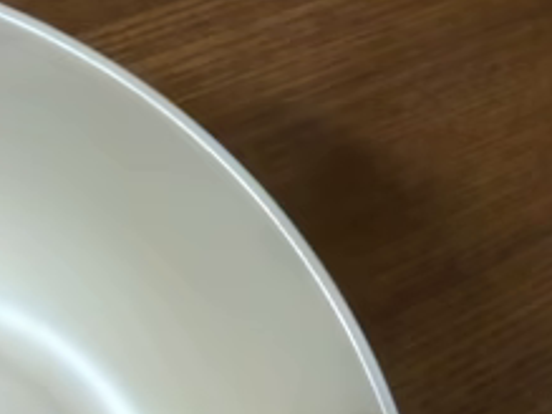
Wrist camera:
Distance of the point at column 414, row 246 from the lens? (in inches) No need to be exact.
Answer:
The camera is 8 inches from the point at column 414, row 246.
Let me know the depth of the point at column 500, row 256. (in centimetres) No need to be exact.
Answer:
About 22 centimetres.
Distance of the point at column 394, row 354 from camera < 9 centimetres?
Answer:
no
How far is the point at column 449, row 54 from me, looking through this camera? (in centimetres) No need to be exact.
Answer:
Its depth is about 23 centimetres.
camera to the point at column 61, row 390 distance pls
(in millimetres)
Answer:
Approximately 161 millimetres.
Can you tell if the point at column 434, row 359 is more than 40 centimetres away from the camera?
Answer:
no
